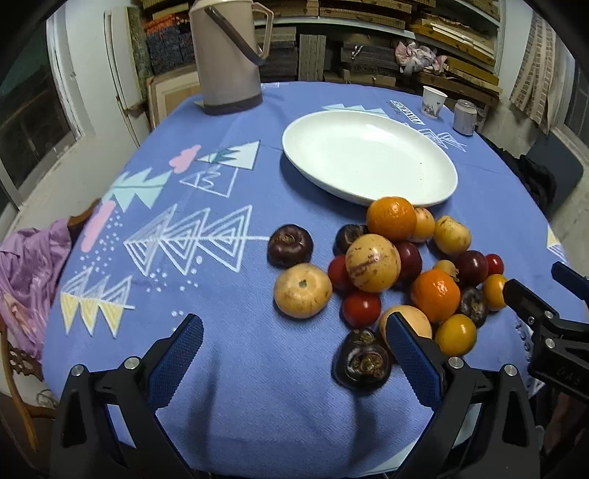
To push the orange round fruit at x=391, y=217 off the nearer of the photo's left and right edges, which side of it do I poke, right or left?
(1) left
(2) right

1

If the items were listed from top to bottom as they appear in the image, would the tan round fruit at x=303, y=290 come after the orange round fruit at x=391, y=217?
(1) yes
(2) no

1

